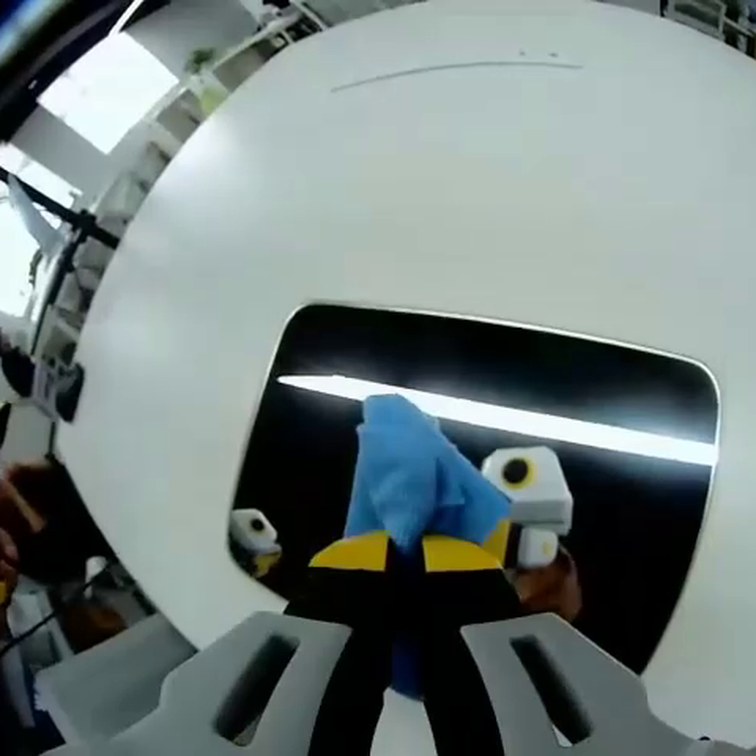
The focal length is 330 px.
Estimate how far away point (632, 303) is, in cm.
12.3
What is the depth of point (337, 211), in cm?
20.6
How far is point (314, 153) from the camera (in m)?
0.24
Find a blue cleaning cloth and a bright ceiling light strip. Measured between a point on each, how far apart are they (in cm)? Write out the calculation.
Blue cleaning cloth: at (418, 487), depth ≈ 10.3 cm
Bright ceiling light strip: at (476, 413), depth ≈ 13.5 cm
Gap across the image ≈ 3.4 cm
Depth gap = 13.5 - 10.3 = 3.2 cm
Distance = √(gap across the image² + depth gap²) = √(3.4² + 3.2²) = 4.7 cm
